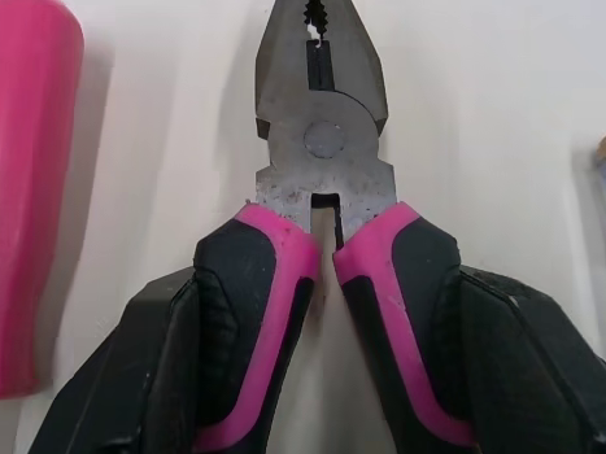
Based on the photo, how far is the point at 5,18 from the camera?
102mm

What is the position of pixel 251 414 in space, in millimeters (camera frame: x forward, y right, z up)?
(82, -8, -31)

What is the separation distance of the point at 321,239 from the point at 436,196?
0.104 feet

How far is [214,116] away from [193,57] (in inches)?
0.71

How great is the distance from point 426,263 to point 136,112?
0.080 meters

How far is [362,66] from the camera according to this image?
10.9cm

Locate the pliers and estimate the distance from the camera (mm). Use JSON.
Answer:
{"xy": [321, 117], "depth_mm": 102}

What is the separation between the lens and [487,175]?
126mm

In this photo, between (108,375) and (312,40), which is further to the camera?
(312,40)

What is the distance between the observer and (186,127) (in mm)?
124

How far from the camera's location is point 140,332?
0.227ft

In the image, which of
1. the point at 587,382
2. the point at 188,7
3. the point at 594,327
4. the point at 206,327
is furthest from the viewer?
the point at 188,7

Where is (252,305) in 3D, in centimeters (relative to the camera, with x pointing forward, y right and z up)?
(8.3, -0.8, -1.3)

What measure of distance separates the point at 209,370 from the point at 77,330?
0.132ft

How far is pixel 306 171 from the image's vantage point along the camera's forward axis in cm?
9.8

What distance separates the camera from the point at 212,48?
0.131 m

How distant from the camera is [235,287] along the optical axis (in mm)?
86

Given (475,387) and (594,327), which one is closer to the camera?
(475,387)
